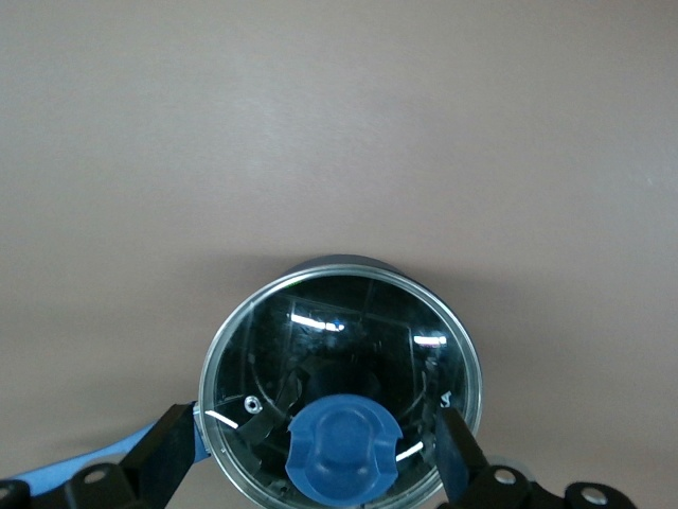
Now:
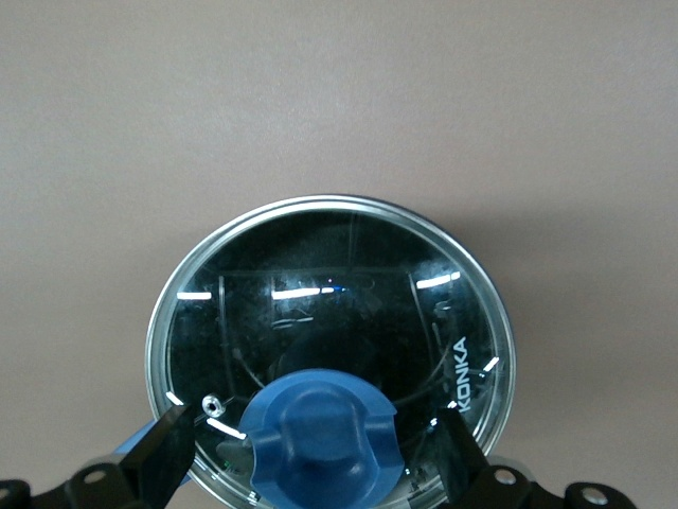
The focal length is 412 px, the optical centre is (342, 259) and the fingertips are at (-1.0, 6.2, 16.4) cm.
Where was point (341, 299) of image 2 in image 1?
[353, 338]
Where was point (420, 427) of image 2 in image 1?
[401, 448]
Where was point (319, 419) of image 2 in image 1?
[344, 431]
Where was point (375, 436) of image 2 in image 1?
[380, 450]
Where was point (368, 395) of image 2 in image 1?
[385, 418]
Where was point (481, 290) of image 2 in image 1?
[465, 353]
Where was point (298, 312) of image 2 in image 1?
[319, 343]
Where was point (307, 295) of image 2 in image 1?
[327, 331]
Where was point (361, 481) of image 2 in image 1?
[364, 480]
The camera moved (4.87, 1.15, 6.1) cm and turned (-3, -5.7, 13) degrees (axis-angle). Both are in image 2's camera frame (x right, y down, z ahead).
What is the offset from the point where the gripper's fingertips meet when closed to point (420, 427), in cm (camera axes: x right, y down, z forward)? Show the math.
In image 1: (401, 448)
Lens distortion: small
Without the rotation = (401, 448) rotated by (3, 5.7, -13) degrees = (481, 404)
Shift in x = 481 - 420 = 61 px
Pixels from centre = 481 - 342 = 139 px
Depth = (focal length × move right - pixels from centre × move ahead) / shift = (412 × 4.87 - 139 × 6.1) / 61 = (2006.44 - 847.9) / 61 = 1158.54 / 61 = 19.0 cm
Right of the camera = (x - centre x) × depth / focal length = (420 - 342) × 19.0 / 412 = 3.6 cm
Down from the camera = (y - centre y) × depth / focal length = (427 - 259) × 19.0 / 412 = 7.7 cm
From the fingertips = (right, down, depth) - fingertips = (3.6, 7.7, 19.0) - (-1.0, 6.2, 16.4) = (4.6, 1.5, 2.6) cm
Between the fingers? no
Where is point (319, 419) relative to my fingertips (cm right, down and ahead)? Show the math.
In image 1: (344, 431)
Lens distortion: small
Without the rotation = (344, 431) rotated by (3, 5.7, -13) degrees = (420, 399)
Shift in x = 420 - 319 = 101 px
Pixels from centre = 420 - 342 = 78 px
Depth = (focal length × move right - pixels from centre × move ahead) / shift = (412 × 4.87 - 78 × 6.1) / 101 = (2006.44 - 475.8) / 101 = 1530.64 / 101 = 15.2 cm
Right of the camera = (x - centre x) × depth / focal length = (319 - 342) × 15.2 / 412 = -0.8 cm
Down from the camera = (y - centre y) × depth / focal length = (419 - 259) × 15.2 / 412 = 5.9 cm
From the fingertips = (right, down, depth) - fingertips = (-0.8, 5.9, 15.2) - (-1.0, 6.2, 16.4) = (0.2, -0.3, -1.2) cm
Between the fingers? yes
